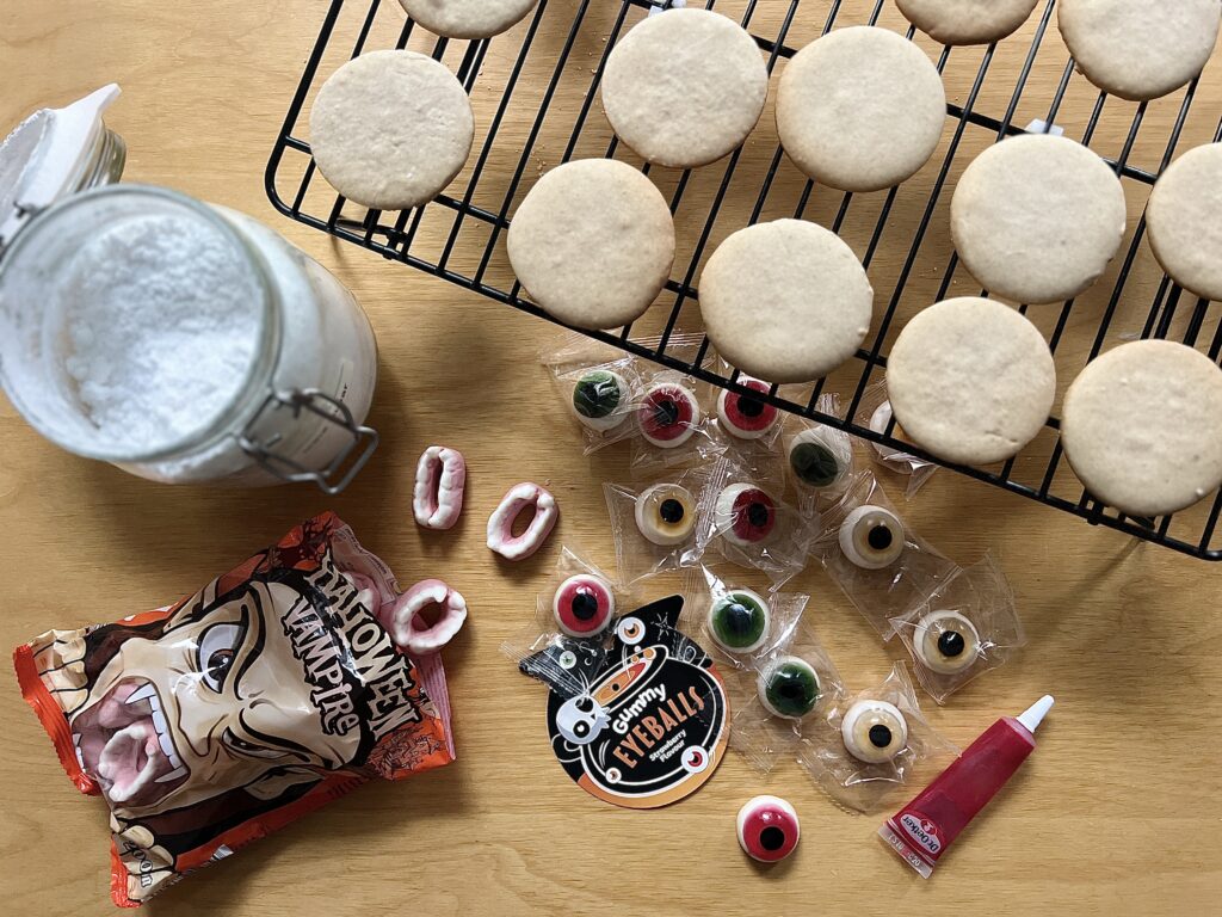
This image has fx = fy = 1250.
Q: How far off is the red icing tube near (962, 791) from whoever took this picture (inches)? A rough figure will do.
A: I'd say 19 inches.
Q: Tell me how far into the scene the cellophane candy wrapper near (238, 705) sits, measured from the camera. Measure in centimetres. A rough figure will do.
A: About 48 centimetres from the camera.
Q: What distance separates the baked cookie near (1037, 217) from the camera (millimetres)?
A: 439 millimetres, roughly.
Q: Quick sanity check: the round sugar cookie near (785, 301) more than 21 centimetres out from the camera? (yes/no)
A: yes
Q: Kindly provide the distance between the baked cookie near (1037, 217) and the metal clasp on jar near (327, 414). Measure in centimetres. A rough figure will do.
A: They're about 25 centimetres apart.
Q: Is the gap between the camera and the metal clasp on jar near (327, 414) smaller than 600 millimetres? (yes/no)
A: yes
